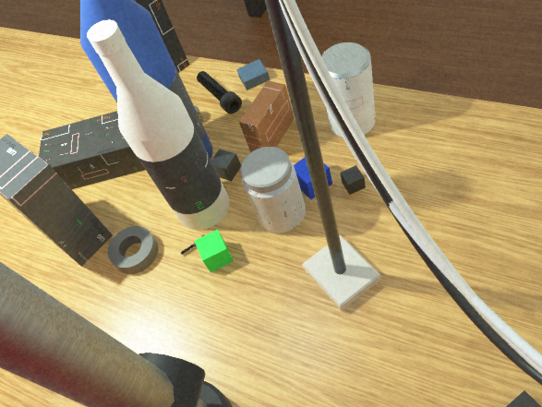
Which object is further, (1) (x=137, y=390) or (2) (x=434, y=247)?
(1) (x=137, y=390)

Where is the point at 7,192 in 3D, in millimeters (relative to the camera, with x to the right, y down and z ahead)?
(-298, -13, 607)

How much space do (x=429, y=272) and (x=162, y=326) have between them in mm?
329

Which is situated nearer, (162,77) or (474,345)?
(474,345)

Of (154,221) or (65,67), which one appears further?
(65,67)

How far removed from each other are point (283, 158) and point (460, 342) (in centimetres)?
28.1

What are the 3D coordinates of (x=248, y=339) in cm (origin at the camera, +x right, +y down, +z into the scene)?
(-2.6, 15.8, 62.0)

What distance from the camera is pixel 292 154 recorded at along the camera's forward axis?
76.3 cm

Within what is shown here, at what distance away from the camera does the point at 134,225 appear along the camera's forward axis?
2.468 ft

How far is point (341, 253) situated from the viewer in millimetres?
589

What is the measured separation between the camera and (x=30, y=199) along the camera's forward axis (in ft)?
2.035

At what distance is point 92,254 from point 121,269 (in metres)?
0.063

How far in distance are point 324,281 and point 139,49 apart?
33.9cm

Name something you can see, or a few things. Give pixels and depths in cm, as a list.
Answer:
- can [353,82]: 66.5 cm
- bolt [220,93]: 83.2 cm
- block [353,180]: 68.6 cm

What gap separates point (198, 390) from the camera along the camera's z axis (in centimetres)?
48.7

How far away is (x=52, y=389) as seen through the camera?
36.6 centimetres

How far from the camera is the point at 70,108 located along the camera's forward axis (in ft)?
3.046

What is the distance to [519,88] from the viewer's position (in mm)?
1616
